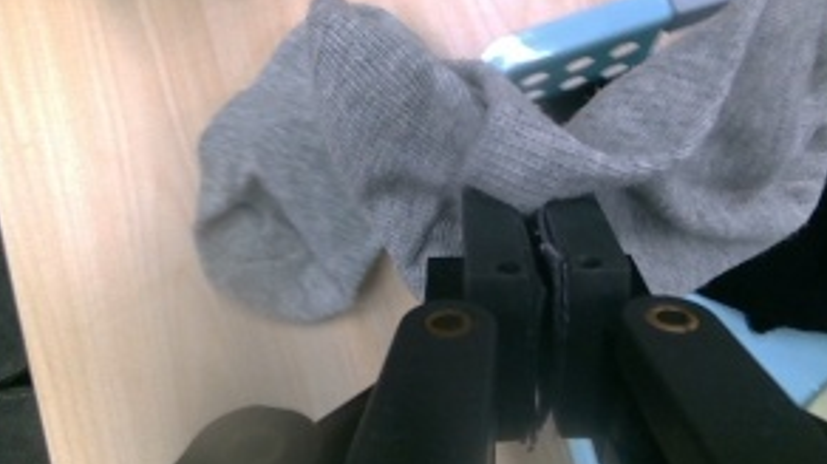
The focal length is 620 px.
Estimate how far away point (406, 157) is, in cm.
11.3
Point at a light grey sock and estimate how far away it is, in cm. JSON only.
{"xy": [284, 239], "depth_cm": 24.9}
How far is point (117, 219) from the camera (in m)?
0.262
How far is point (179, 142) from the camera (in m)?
0.266
